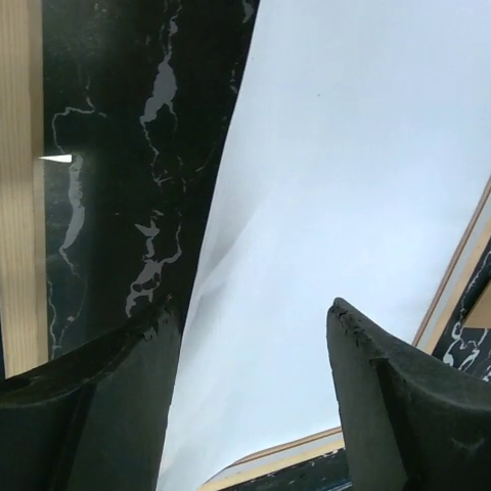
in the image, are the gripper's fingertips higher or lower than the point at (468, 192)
lower
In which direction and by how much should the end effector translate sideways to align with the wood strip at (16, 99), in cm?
8.9 cm to the left
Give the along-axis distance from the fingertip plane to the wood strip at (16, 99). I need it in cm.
6.7 cm
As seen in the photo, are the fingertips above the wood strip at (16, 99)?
no
